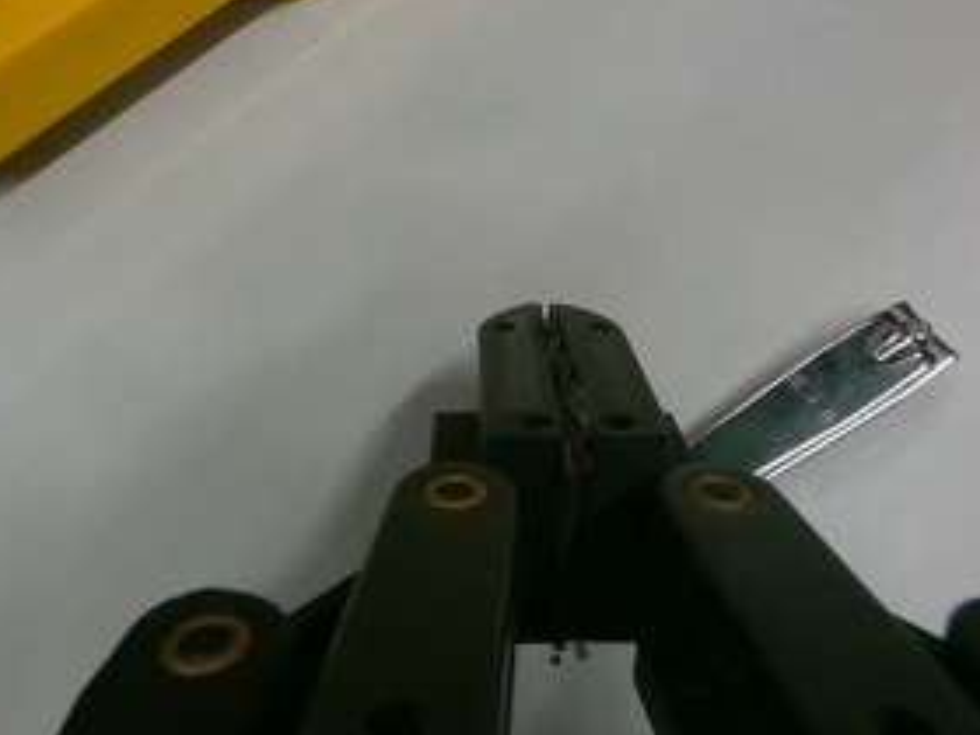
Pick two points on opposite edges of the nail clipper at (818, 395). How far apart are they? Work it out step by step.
Physical size ≈ 1.2 cm
Opposite edges: (799, 364), (843, 436)
Size in pixels = sqrt((843 - 799)^2 + (436 - 364)^2) = 84 px
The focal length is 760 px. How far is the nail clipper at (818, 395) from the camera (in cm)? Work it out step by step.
Depth = focal length * physical size / size in pixels = 760 * 1.2 / 84 = 10.9 cm
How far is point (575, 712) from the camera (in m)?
0.095
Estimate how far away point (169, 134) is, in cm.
13.8
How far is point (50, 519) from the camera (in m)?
0.105
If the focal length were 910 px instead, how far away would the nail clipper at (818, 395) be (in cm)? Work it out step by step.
Depth = focal length * physical size / size in pixels = 910 * 1.2 / 84 = 13.0 cm
